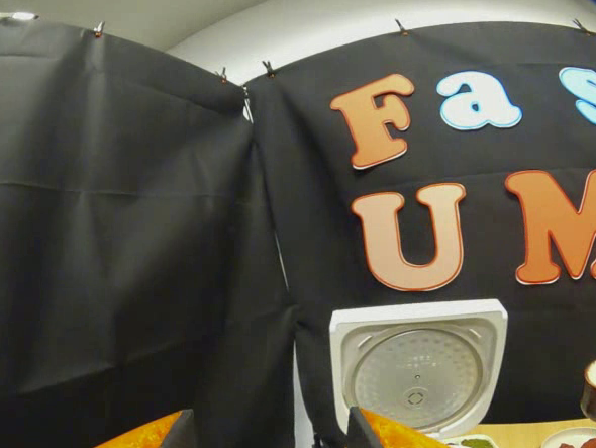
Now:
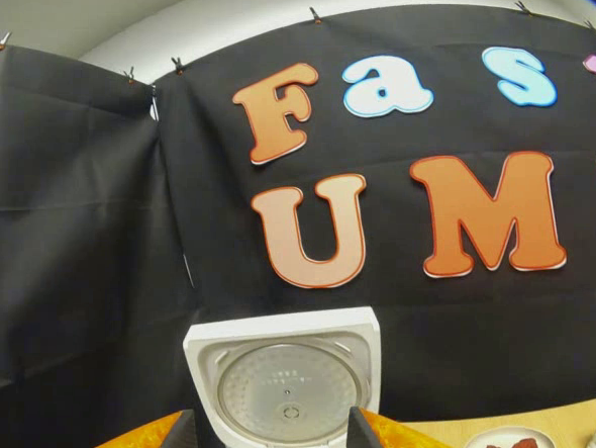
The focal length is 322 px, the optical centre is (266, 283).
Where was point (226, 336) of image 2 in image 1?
[372, 319]
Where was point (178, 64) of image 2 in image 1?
[268, 67]
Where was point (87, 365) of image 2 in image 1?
[185, 354]
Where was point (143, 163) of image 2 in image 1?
[243, 161]
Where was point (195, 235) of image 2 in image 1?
[292, 234]
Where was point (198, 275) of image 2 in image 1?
[292, 274]
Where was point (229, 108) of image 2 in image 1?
[327, 113]
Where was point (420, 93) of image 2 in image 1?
[510, 109]
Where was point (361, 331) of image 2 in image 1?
[492, 318]
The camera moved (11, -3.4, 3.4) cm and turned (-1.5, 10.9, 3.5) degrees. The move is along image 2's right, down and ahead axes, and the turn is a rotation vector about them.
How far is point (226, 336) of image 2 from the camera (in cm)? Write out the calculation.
In image 1: (372, 319)
Lens distortion: too large to triangulate
Depth by eye ≈ 36.8 cm
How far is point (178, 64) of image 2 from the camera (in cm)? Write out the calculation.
In image 1: (268, 67)
Lens distortion: too large to triangulate
Depth by eye ≈ 101.3 cm
